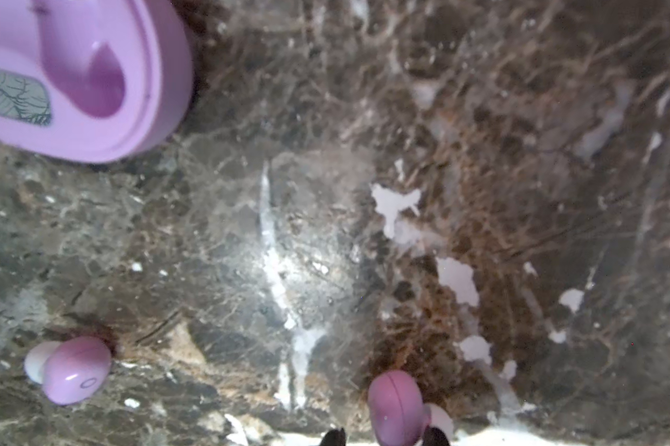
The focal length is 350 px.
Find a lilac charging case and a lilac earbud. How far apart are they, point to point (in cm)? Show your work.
Lilac charging case: pixel (35, 29), depth ≈ 6.6 cm
Lilac earbud: pixel (400, 417), depth ≈ 9.1 cm
Gap in the image plane ≈ 10.7 cm
Depth gap = 9.1 - 6.6 = 2.5 cm
Distance = √(gap in the image plane² + depth gap²) = √(10.7² + 2.5²) = 11.0 cm
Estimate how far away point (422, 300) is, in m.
0.094
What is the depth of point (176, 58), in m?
0.070
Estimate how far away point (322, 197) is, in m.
0.088
